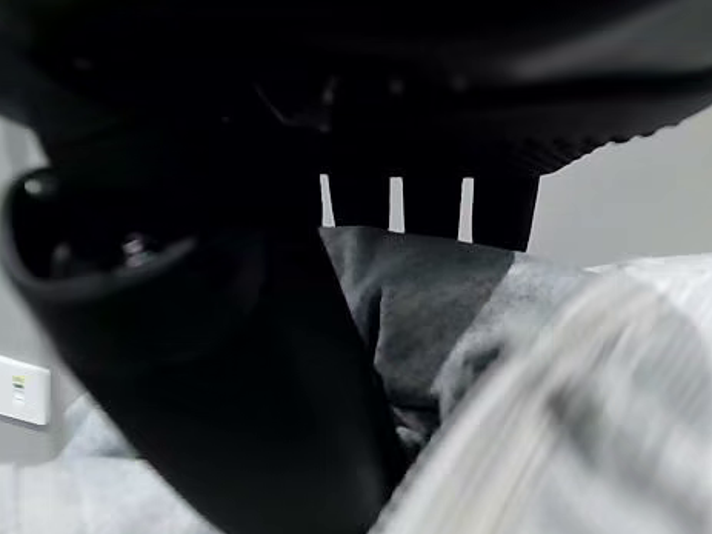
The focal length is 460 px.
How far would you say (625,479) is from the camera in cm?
6.3

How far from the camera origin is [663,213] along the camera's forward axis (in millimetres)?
323

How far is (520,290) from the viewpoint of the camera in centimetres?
6.9

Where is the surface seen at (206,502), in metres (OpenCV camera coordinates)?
(-0.019, 0.031, 0.060)

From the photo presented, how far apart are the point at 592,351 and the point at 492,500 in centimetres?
2.8

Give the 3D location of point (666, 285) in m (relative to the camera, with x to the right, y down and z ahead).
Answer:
(0.051, 0.003, 0.072)

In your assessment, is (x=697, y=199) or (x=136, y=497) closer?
(x=136, y=497)

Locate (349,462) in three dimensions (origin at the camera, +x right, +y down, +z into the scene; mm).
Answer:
(-1, 26, 60)

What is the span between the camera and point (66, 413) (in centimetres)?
47.2

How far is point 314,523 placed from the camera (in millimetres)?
62

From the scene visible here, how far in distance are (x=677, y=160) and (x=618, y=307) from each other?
0.324 metres

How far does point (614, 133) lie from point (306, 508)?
0.218 ft

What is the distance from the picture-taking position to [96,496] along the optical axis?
0.240 feet

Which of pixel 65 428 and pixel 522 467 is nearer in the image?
pixel 522 467

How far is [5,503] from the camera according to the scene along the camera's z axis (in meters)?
0.077

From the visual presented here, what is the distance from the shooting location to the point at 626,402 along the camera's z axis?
0.221 feet

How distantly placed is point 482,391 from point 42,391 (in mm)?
534

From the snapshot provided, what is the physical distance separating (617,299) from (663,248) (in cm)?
31.4

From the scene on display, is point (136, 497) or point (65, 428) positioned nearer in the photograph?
point (136, 497)

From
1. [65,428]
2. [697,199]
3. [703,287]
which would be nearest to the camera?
[703,287]

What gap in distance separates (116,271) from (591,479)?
2.68 inches

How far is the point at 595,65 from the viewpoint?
48 millimetres

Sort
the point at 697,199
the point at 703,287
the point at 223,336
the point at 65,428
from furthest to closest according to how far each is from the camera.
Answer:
the point at 65,428, the point at 697,199, the point at 703,287, the point at 223,336
